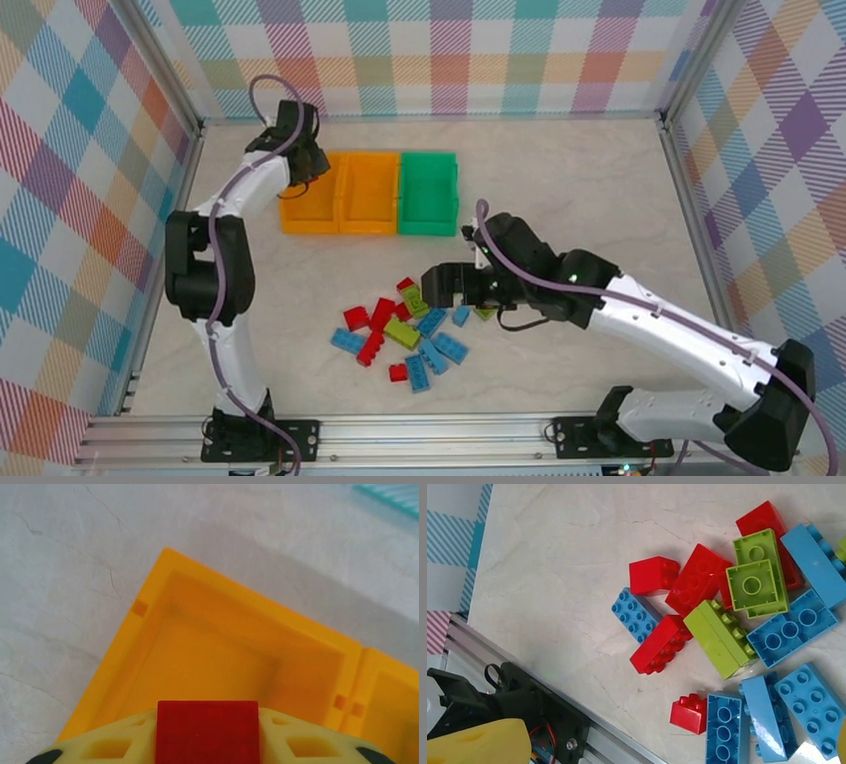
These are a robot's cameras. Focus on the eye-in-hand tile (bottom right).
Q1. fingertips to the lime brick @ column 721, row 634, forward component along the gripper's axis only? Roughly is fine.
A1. Estimated 17cm.

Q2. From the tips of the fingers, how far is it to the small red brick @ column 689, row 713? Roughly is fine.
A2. Looks like 20cm.

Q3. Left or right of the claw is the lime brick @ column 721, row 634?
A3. I'm going with right.

